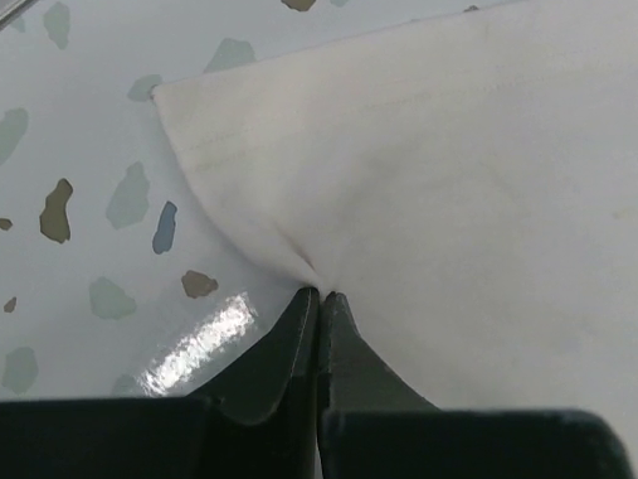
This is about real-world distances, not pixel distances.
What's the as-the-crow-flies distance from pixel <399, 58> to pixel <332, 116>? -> 2.8 centimetres
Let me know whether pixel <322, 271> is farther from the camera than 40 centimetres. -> no
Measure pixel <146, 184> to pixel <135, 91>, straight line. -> 2.9 centimetres
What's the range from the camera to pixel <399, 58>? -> 15.1 centimetres
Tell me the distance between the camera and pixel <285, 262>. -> 15.3 centimetres
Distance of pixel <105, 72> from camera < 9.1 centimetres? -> no
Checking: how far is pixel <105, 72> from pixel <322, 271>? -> 9.2 centimetres
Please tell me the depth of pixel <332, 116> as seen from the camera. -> 15.3 centimetres
